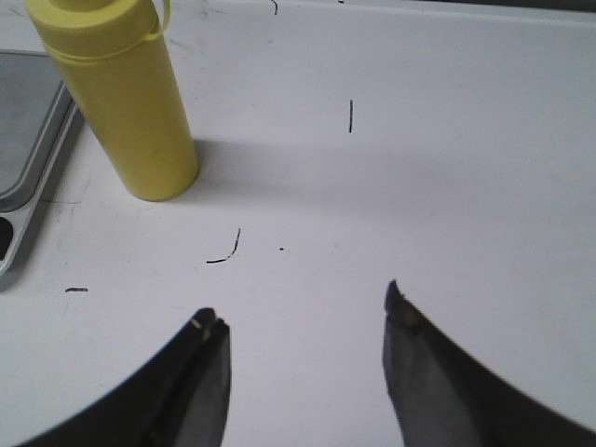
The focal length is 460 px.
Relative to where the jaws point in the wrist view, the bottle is 6.8 cm up.
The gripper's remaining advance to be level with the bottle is 15.3 cm.
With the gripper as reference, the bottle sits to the left.
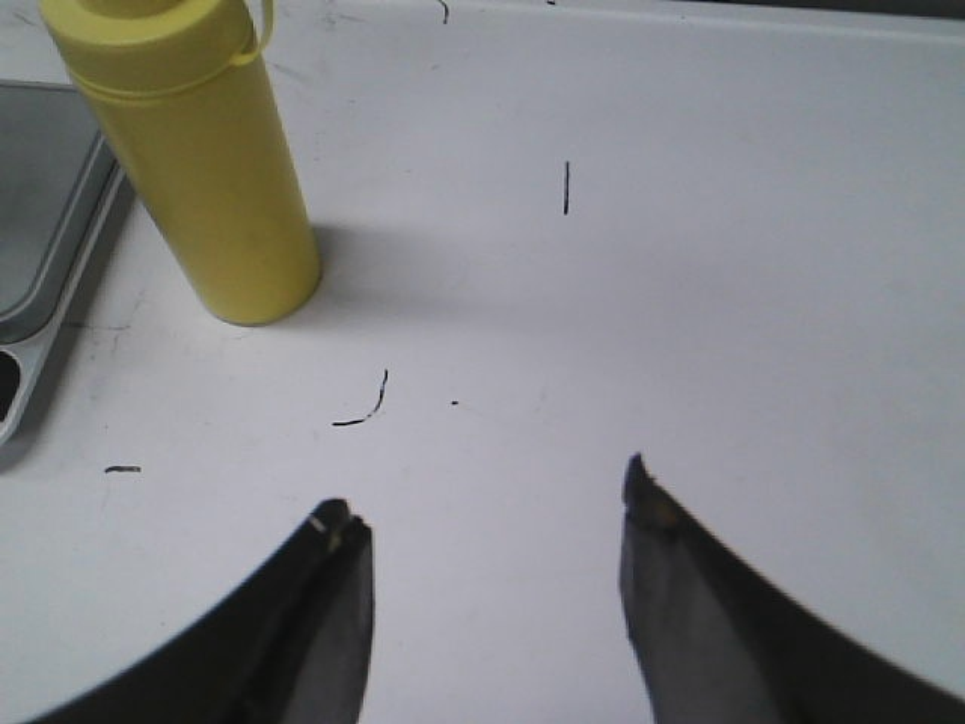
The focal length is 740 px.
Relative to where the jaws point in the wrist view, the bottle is 6.8 cm up.
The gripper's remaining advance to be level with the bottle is 15.3 cm.
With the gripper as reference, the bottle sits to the left.
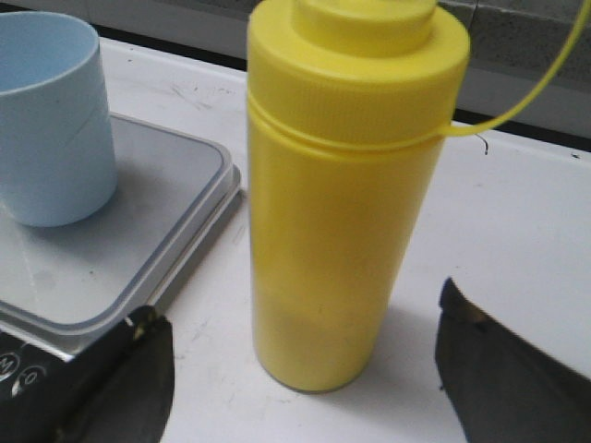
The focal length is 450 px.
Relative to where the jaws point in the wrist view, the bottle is 6.2 cm up.
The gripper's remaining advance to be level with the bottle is 1.6 cm.
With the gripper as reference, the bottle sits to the right.
